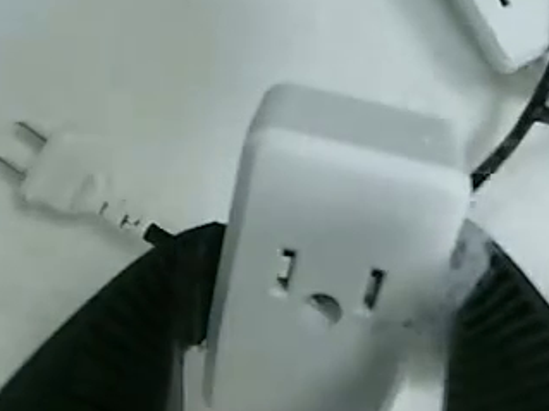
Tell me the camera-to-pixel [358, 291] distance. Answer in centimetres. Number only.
11.5
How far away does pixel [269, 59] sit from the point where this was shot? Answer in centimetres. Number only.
22.7
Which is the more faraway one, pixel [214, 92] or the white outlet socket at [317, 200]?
pixel [214, 92]
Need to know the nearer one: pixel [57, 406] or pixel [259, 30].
pixel [57, 406]
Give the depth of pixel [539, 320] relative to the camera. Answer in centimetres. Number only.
10.6
